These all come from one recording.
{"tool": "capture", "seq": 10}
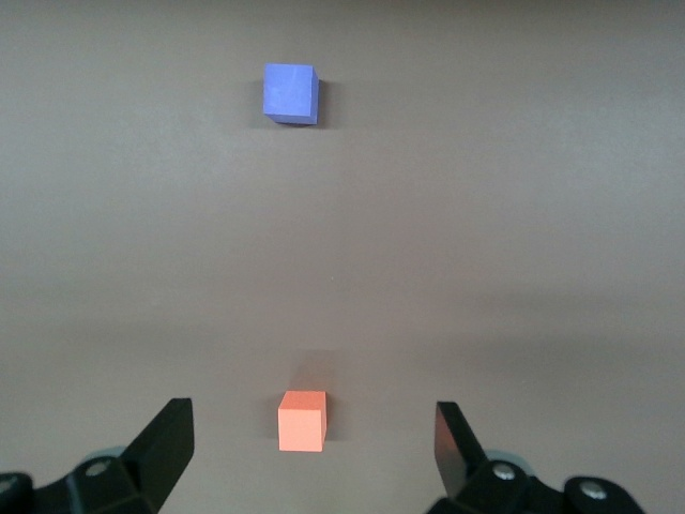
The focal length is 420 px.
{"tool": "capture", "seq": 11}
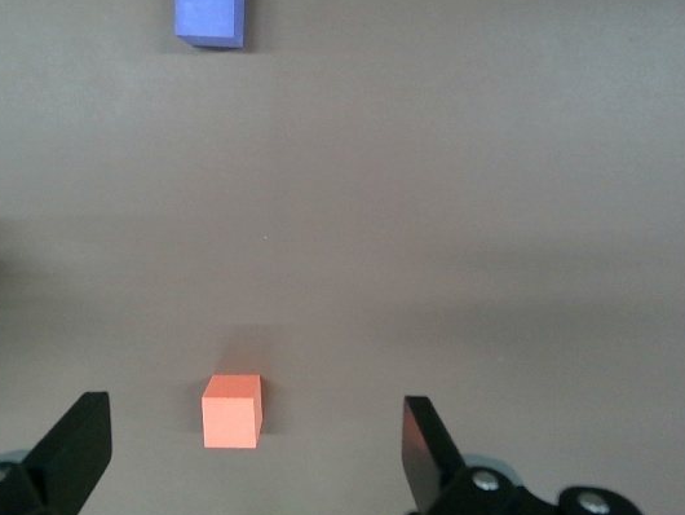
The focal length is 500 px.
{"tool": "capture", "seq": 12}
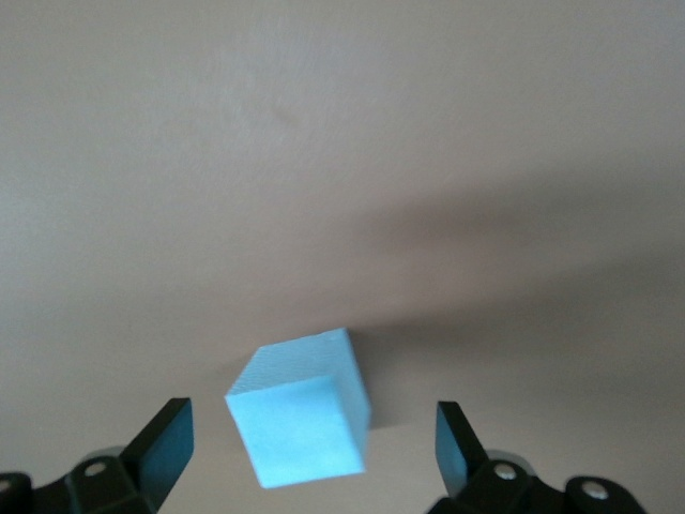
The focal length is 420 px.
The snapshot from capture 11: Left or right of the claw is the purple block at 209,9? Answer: I'd say left.
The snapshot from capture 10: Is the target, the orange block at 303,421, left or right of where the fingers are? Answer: For the orange block at 303,421, it's left.
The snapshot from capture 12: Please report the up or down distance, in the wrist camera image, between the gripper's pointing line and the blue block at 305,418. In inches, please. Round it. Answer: Around 1 inch down, I think.
